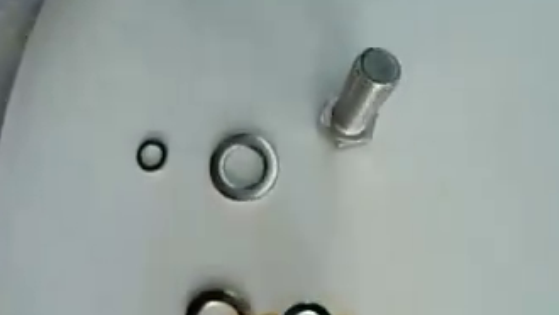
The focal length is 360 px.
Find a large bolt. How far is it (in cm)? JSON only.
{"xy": [356, 97], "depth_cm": 14.7}
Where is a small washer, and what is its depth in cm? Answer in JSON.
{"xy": [151, 156], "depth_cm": 18.4}
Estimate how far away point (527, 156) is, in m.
0.200
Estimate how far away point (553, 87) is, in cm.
21.6
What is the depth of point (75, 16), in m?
0.205
